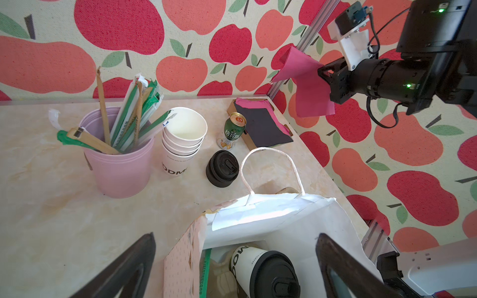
**Which side of the pink cup located at (121, 165), left or right in the camera view, faces away from the takeout coffee located at (260, 271)?**
left

**If a pointer moved straight across the picture from right to left, would it pass the green-and-gold can located at (232, 132) before the pink cup located at (121, 165)?**
yes

**In a depth map coloured red for near and blue for far, would the green-and-gold can located at (232, 132) be bluer than the takeout coffee located at (260, 271)?**
yes

**Is it correct to say that the green-and-gold can located at (232, 132) sits farther from the camera than the takeout coffee located at (260, 271)?**
yes

**Would shifting the gripper slightly leftward, as seen by the camera, bring it nearer to the takeout coffee located at (260, 271)?**
no

**Suppose you tipped the photo onto its side so its top edge faced right. Which of the takeout coffee located at (260, 271) or the green-and-gold can located at (232, 132) would sit nearer the left edge?**
the takeout coffee

